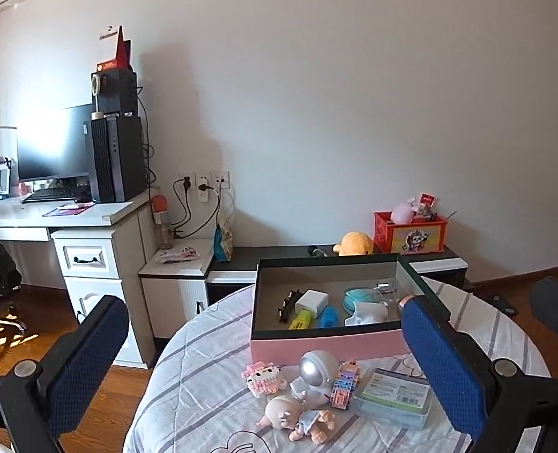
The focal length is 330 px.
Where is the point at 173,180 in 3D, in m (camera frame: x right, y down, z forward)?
(-0.525, -0.228, 1.584)

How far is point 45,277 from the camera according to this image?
1805 mm

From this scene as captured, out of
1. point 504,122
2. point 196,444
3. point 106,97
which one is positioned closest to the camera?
point 196,444

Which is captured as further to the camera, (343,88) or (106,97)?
(343,88)

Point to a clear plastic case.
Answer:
(396, 395)

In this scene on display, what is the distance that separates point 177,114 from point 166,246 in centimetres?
64.6

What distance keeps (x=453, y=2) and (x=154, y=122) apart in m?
1.778

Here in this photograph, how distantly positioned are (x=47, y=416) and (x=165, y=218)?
60.92 inches

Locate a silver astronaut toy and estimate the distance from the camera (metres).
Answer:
(316, 372), 0.330 metres

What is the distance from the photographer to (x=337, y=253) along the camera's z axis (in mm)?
1499

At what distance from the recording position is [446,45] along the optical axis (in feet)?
4.637

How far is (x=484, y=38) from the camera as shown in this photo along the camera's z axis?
1392 millimetres

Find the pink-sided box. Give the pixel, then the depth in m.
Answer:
(329, 340), 0.407 m

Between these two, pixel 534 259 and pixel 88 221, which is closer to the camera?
pixel 88 221

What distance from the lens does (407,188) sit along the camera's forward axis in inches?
63.78

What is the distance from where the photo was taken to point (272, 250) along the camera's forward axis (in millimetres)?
1624

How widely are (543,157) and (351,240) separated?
1474 millimetres

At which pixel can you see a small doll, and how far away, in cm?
(297,417), 30.5 cm

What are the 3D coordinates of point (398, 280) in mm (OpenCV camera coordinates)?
(236, 109, 619)

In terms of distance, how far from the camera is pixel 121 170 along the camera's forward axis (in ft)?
4.106

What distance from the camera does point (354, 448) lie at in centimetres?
27.6
